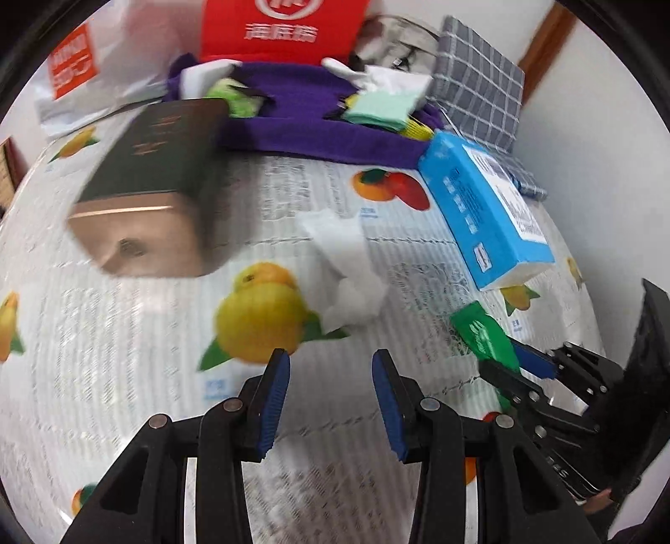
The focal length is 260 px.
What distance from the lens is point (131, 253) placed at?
110 millimetres

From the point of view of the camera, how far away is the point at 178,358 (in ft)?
0.394

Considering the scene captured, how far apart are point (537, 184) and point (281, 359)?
1.757ft

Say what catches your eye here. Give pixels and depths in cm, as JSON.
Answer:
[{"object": "green sachet", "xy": [486, 335], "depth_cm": 15.9}, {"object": "purple tray", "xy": [318, 138], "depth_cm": 19.7}, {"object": "blue tissue pack", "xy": [482, 214], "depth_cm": 17.9}, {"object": "crumpled white tissue", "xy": [348, 272], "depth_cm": 17.2}, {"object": "fruit-printed tablecloth", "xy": [126, 335], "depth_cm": 11.5}]

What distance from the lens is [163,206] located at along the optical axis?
91mm

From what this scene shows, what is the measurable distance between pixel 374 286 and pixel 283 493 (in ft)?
0.463

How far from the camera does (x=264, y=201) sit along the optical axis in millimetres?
182

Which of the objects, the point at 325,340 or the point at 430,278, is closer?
the point at 325,340

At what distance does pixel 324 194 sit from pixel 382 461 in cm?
19.6

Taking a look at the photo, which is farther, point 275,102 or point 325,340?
point 275,102

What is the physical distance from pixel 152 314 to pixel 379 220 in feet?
0.590

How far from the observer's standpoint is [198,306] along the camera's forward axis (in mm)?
137

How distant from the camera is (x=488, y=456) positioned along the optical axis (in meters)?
0.057

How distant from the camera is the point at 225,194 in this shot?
0.576 ft

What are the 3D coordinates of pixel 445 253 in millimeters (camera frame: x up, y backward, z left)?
(33, -209, -100)

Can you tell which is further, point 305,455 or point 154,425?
point 305,455

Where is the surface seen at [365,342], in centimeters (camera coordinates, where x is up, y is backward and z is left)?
(-3.1, -15.3, -2.1)

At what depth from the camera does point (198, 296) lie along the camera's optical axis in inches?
5.48
